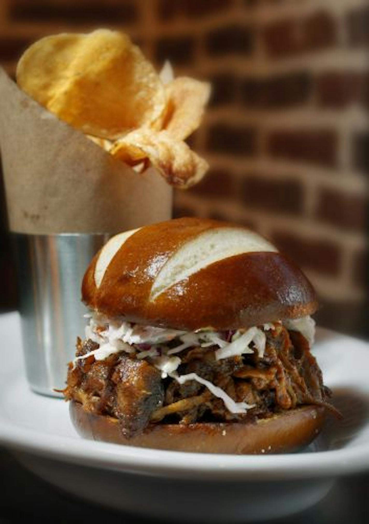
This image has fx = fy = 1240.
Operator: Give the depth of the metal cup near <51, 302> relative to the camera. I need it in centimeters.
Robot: 67.5 centimeters
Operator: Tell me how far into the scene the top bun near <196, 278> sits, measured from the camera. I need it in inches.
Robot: 21.2 inches
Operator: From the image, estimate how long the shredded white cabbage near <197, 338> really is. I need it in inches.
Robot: 3.9 inches
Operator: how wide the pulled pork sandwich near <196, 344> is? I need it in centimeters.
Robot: 11.5 centimeters
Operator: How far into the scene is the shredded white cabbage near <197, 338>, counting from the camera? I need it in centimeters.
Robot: 53.8 centimeters
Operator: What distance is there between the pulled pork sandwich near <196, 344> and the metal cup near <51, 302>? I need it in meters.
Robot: 0.158 meters
